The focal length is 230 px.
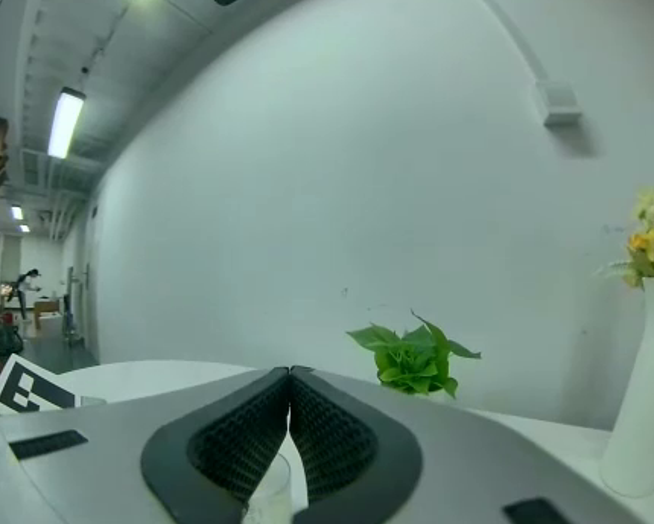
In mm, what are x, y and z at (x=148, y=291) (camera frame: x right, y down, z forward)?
(-922, 170, 980)

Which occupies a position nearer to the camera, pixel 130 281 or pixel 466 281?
pixel 466 281

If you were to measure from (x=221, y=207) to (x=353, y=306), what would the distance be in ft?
1.86

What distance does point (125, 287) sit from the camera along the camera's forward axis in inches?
45.99

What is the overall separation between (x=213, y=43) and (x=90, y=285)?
2.81 m

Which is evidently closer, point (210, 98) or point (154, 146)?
point (210, 98)

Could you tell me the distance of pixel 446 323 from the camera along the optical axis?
16.78 inches

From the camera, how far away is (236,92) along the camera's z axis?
769 mm

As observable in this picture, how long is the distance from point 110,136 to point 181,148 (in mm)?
2042

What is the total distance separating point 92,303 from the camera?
1.75 meters

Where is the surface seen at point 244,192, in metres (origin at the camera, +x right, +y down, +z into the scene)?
(-0.266, -0.225, 0.689)

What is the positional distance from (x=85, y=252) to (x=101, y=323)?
1.44 meters

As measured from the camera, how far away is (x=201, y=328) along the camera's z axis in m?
0.75

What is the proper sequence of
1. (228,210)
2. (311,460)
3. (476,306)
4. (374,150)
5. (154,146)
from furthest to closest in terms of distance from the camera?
(154,146) > (228,210) > (374,150) > (476,306) > (311,460)

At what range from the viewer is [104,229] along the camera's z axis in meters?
1.59

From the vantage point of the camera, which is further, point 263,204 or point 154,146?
point 154,146

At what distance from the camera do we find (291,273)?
58.9cm

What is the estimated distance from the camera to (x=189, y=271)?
80.3 centimetres

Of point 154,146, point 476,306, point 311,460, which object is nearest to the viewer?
point 311,460

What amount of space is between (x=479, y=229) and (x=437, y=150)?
18.7 cm

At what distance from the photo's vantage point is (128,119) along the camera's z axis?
1565mm

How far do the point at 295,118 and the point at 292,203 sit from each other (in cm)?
28.0

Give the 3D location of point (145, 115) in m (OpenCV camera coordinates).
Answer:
(-1.490, -1.233, 1.335)
